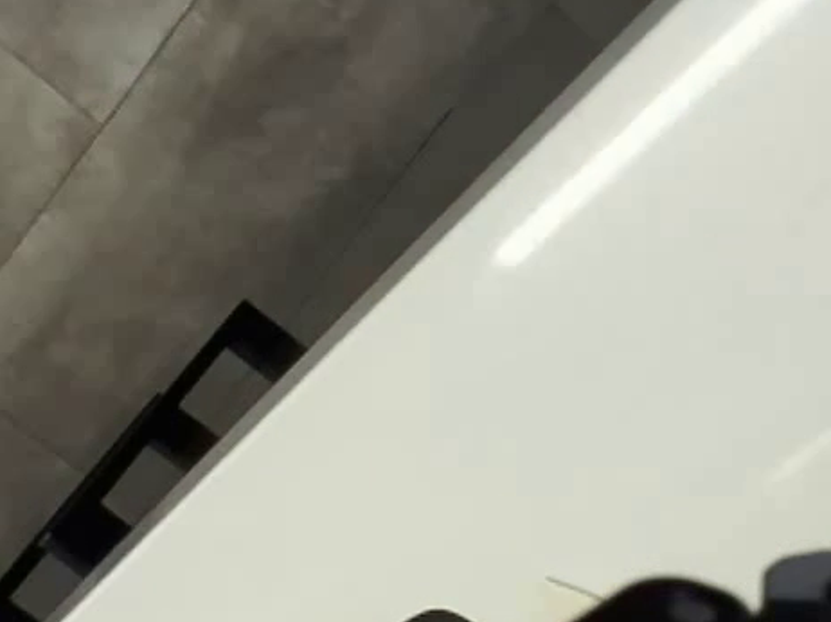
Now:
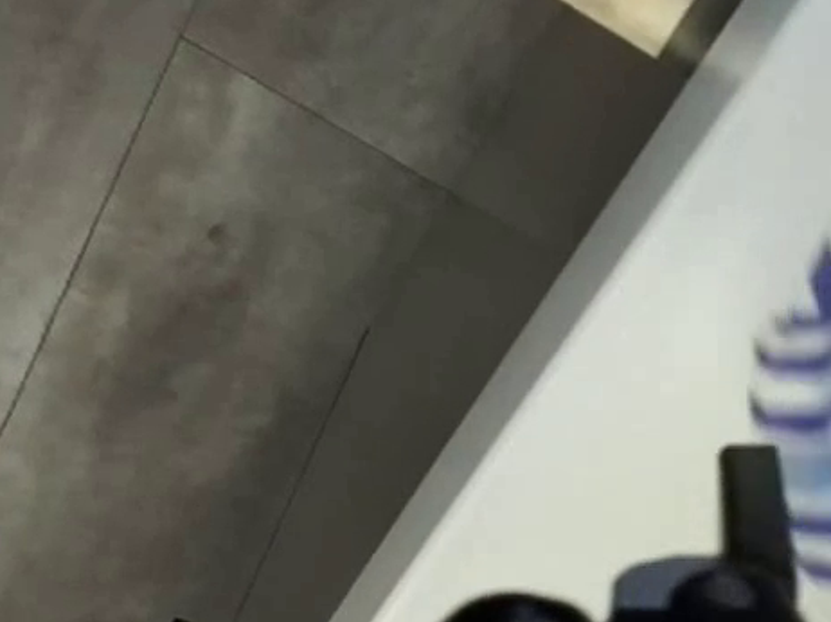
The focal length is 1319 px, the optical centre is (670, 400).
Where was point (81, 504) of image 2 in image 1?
[159, 211]
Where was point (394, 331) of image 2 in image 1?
[474, 120]
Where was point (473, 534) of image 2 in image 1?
[522, 194]
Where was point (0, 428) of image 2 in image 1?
[102, 125]
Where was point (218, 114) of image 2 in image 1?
out of view
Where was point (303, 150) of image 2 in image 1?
out of view
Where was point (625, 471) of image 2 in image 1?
[636, 172]
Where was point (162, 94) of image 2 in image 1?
out of view
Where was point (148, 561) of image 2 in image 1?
[207, 278]
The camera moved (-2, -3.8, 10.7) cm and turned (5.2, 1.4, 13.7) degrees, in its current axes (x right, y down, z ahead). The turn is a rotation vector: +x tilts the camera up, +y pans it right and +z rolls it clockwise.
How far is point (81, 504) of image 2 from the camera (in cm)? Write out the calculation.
In image 1: (159, 211)
Lens distortion: small
With the camera's turn undone = (159, 211) rotated by (-5.2, -1.4, -13.7) degrees = (108, 460)
Disparity in y = 460 - 504 = -44 px
Pixels from centre = 460 - 400 = 60 px
Depth = (focal length * move down - pixels from centre * move ahead) / disparity = (1319 * (-3.8) - 60 * 10.7) / (-44) = (-5012.2 - 642) / (-44) = -5654.2 / (-44) = 128.5 cm
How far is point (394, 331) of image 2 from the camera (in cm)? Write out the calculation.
In image 1: (474, 120)
Lens distortion: small
With the camera's turn undone = (474, 120) rotated by (-5.2, -1.4, -13.7) degrees = (398, 298)
Disparity in y = 298 - 331 = -33 px
Pixels from centre = 298 - 400 = -102 px
Depth = (focal length * move down - pixels from centre * move ahead) / disparity = (1319 * (-3.8) - (-102) * 10.7) / (-33) = (-5012.2 - (-1091.4)) / (-33) = -3920.8 / (-33) = 118.8 cm
